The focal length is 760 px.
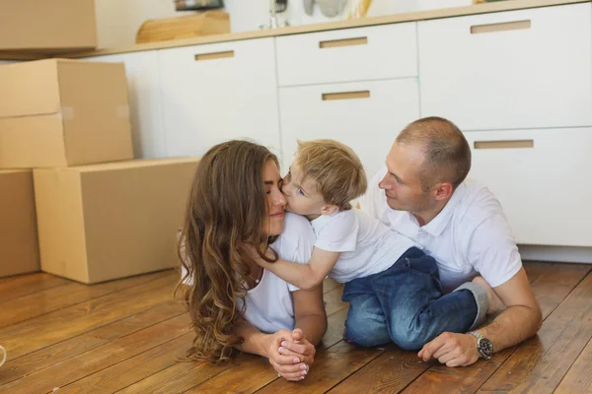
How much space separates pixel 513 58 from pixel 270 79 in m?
0.99

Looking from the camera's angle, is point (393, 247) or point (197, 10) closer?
point (393, 247)

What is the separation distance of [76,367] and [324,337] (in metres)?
0.62

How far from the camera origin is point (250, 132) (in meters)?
3.20

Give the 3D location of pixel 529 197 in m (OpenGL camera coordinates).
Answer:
(0.81, 0.00, -2.63)

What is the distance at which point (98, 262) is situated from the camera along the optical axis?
272 cm

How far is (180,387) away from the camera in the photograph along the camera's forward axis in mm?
1645

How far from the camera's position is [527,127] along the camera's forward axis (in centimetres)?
260

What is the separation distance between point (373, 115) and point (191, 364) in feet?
4.58

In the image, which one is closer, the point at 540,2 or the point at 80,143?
the point at 540,2

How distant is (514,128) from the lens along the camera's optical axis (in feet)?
8.60

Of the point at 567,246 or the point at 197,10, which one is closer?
the point at 567,246

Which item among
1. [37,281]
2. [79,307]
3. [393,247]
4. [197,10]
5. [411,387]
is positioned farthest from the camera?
[197,10]

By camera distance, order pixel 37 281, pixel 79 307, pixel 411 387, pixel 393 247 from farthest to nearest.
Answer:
1. pixel 37 281
2. pixel 79 307
3. pixel 393 247
4. pixel 411 387

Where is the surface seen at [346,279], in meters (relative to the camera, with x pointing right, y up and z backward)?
(0.13, -0.21, -1.98)

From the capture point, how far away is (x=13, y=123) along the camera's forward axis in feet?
10.1

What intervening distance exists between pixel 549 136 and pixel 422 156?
917 millimetres

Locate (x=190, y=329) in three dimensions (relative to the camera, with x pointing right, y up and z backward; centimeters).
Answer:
(-29, -36, -208)

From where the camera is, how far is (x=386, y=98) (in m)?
2.84

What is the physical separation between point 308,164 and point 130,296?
105 centimetres

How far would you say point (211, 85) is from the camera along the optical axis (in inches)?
129

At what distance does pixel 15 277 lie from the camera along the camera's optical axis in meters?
2.92

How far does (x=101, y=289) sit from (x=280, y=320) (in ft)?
3.28
